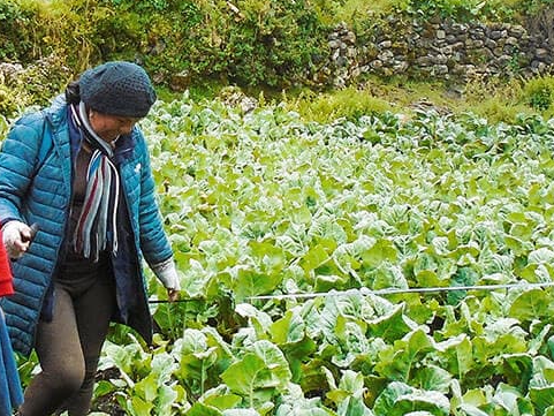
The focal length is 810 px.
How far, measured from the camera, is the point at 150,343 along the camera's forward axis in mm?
3181

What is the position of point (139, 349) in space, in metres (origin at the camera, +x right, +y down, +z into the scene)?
(-0.64, 0.65, 3.73)

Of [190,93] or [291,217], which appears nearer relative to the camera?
[291,217]

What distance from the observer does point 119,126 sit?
9.09 feet

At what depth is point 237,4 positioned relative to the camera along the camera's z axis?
13.0 meters

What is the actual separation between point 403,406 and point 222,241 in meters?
2.27

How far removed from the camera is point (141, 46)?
1223 cm

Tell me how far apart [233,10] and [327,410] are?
10.7m

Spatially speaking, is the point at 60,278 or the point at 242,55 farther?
the point at 242,55

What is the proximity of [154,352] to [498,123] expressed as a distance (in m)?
9.16

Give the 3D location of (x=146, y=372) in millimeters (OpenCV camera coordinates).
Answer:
(-606, 758, 3728)

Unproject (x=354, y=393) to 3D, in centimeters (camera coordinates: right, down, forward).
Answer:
(27, 68, 310)

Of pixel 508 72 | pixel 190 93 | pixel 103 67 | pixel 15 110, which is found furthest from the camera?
pixel 508 72

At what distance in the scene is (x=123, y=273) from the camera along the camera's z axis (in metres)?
3.03

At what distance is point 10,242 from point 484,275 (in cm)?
317

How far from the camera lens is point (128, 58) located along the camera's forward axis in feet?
38.2

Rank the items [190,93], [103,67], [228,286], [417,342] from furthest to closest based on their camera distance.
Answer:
1. [190,93]
2. [228,286]
3. [417,342]
4. [103,67]

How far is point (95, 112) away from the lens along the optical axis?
8.96 ft

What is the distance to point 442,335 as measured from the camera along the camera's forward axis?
4116 mm

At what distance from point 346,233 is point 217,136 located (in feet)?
12.8

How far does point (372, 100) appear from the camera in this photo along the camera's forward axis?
1239 centimetres

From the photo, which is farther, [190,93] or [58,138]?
[190,93]

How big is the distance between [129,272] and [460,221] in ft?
12.1
